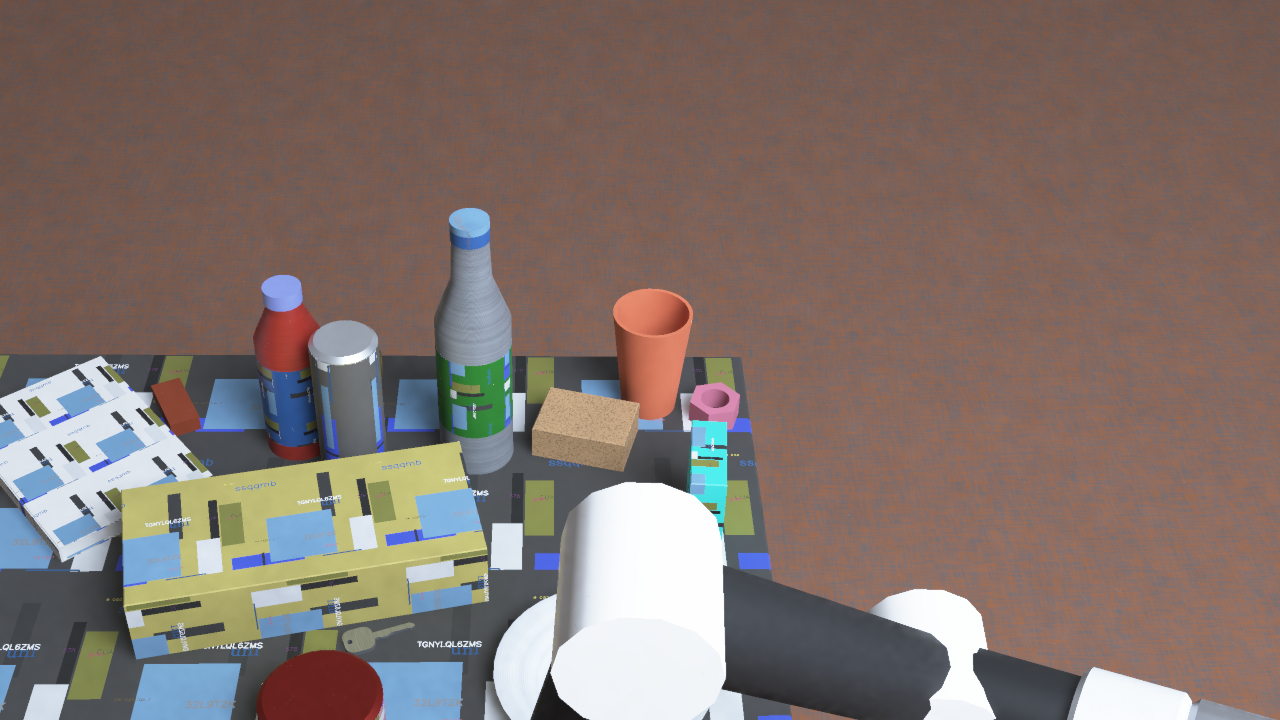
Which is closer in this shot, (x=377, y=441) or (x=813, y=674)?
(x=813, y=674)

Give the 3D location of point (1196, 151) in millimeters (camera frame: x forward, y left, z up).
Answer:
(2946, -1010, 378)

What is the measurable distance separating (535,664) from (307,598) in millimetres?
171

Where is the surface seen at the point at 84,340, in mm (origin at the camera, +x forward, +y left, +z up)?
(2409, 824, 29)

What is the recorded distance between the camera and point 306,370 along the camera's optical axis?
127.5cm

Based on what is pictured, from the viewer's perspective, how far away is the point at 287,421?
4.270 ft

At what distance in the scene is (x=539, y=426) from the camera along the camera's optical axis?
1.327 m

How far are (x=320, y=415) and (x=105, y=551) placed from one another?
19.2 cm

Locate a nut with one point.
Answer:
[714,399]

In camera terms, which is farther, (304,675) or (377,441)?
(377,441)

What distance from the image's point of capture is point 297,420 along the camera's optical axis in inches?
51.25

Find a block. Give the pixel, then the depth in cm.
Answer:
(176,406), 135.4 cm

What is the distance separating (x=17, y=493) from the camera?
4.154 feet

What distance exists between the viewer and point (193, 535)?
1180 millimetres

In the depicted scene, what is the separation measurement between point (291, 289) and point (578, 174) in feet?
5.225

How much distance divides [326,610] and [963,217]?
1803 millimetres

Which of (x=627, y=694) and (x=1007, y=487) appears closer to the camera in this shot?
(x=627, y=694)

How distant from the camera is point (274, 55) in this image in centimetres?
308.7

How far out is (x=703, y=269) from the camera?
2607mm
